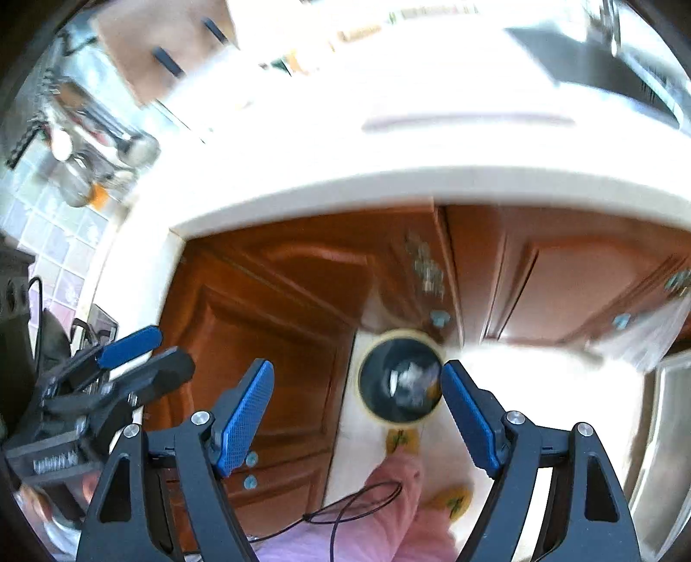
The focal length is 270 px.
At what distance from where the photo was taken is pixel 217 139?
1.102 ft

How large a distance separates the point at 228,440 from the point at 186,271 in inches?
13.93

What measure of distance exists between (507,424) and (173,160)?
2.034 ft

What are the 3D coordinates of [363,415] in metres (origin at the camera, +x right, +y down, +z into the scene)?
(0.030, 0.394, 0.834)

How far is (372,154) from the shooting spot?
0.536 ft

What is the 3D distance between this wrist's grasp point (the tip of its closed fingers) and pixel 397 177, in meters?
0.120

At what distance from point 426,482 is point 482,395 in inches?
31.03

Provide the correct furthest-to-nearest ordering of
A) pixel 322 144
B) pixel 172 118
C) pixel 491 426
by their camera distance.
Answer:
pixel 172 118 > pixel 322 144 > pixel 491 426

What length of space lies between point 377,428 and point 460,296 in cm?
61.7

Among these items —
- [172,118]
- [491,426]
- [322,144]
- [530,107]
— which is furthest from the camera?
[172,118]

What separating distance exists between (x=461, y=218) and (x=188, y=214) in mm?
286

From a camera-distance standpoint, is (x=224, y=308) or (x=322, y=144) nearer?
(x=322, y=144)

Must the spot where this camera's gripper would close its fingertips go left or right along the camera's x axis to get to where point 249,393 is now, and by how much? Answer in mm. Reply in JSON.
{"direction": "left", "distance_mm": 39}

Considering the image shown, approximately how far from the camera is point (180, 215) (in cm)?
27.1

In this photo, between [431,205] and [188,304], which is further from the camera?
[188,304]

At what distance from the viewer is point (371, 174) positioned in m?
0.161

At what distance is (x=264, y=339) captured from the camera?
20.33 inches

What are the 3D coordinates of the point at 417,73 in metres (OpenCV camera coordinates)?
(0.059, -0.211, 0.183)

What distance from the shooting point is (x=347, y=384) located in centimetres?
88.6

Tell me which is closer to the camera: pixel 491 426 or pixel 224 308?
pixel 491 426

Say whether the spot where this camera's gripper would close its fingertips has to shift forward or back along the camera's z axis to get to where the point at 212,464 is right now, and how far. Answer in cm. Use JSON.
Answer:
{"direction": "back", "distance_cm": 7.1}

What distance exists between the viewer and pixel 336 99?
0.220 meters

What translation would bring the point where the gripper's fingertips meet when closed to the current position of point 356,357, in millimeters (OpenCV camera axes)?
(7, 167, 766)

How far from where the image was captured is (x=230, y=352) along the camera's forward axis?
0.438 meters

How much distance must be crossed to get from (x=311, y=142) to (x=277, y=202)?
0.197ft

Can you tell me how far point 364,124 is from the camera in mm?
180

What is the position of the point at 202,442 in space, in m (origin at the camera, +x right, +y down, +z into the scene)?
(-0.046, 0.044, 0.063)
